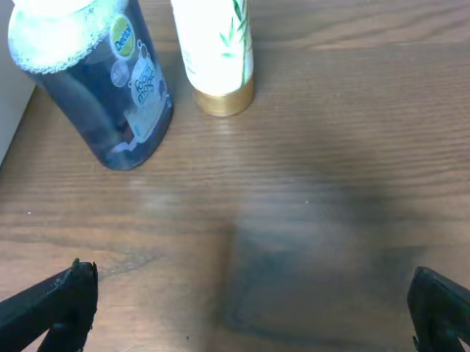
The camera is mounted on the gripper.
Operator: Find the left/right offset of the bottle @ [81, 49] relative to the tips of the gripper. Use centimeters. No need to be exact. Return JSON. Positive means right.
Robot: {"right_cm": -8}
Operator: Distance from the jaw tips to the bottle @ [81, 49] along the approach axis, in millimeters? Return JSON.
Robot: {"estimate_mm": 90}
